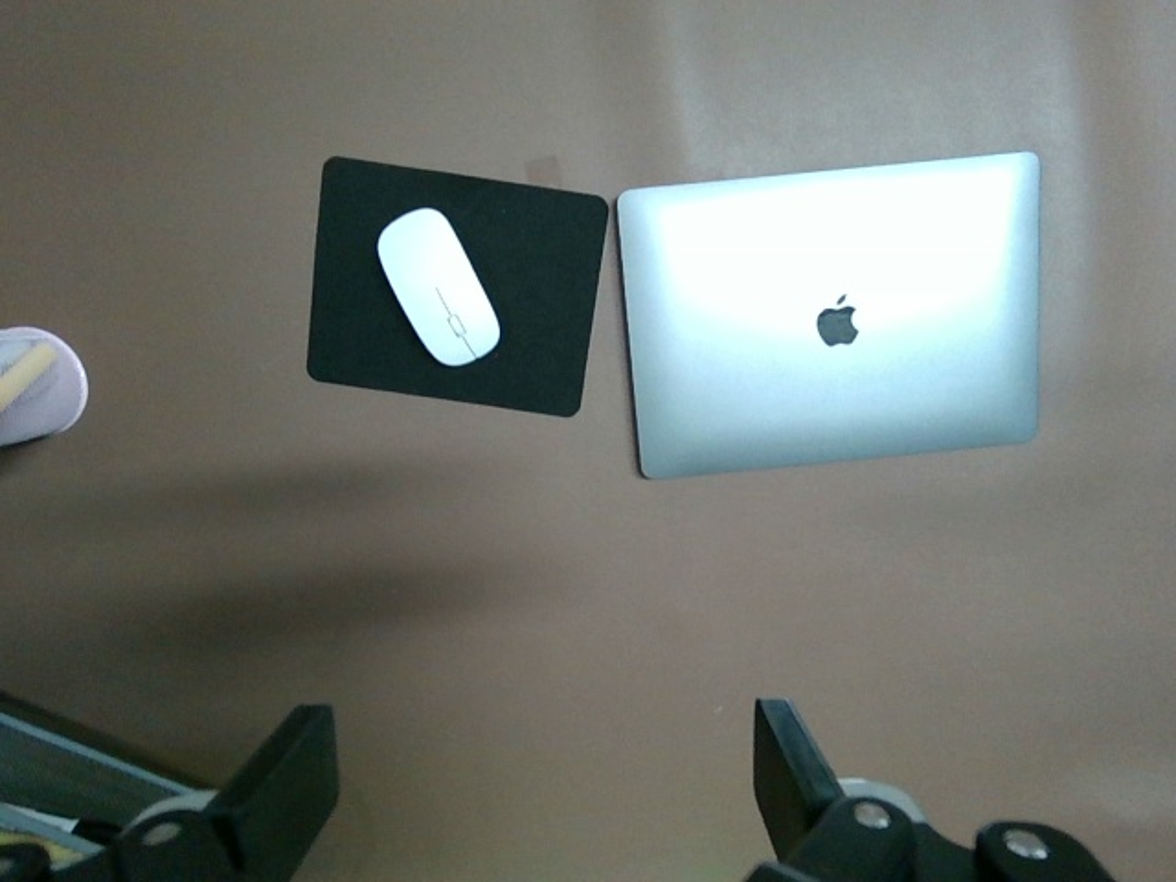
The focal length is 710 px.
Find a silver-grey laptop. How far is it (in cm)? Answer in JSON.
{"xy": [822, 316], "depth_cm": 52.0}
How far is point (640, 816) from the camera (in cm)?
59.7
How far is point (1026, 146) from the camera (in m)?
0.505
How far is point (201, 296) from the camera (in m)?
0.519
